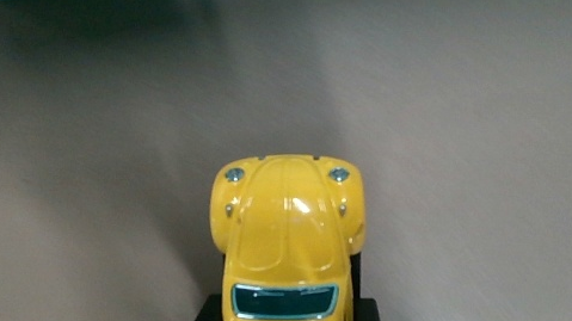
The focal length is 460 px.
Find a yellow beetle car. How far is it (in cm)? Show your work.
Location: (287, 291)
Edges: (222, 300), (352, 300)
Span in pixels = 352 - 222 = 130 px
True span ≈ 3.8 cm
Distance = focal length × true span / span in pixels = 460 × 3.8 / 130 = 13.4 cm
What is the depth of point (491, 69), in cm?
16.9
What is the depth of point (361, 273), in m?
0.179
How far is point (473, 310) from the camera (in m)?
0.184
